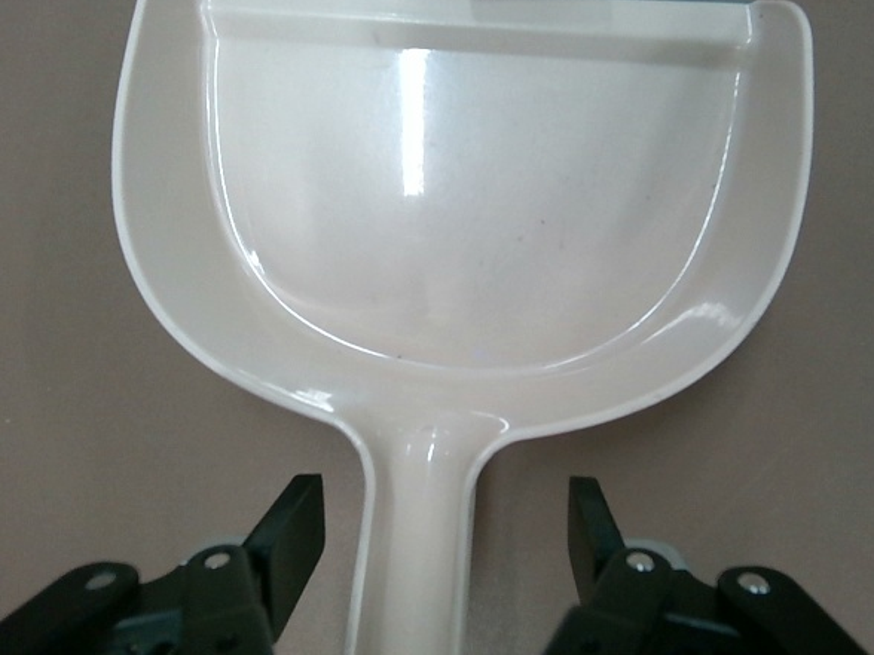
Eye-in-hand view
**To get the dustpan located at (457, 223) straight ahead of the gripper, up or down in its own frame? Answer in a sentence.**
For pointing at the dustpan located at (457, 223), the required vertical shift in the end effector's frame is up.

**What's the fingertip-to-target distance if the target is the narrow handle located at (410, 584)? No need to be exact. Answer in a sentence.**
Distance from the claw tips to the narrow handle located at (410, 584) is estimated at 2 centimeters.

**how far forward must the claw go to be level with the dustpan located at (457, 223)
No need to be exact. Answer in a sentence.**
Along the gripper's pointing direction, the dustpan located at (457, 223) lies ahead of the fingertips by 6 centimeters.

